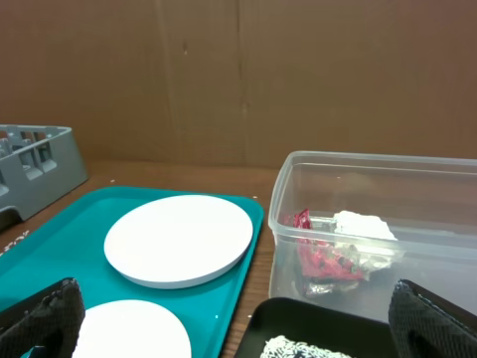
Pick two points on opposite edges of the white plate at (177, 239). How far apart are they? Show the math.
Real size: about 17.9 cm
Opposite edges: (104, 242), (249, 242)
Apparent size = 249 - 104 = 145 px
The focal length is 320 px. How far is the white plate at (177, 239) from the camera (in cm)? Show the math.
Distance from the camera = focal length * real size / apparent size = 320 * 17.9 / 145 = 39.5 cm
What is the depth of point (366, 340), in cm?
25.9
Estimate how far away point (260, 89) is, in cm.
57.5
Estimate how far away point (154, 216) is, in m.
0.461
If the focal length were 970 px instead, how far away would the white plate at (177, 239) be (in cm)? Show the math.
Distance from the camera = focal length * real size / apparent size = 970 * 17.9 / 145 = 119.7 cm
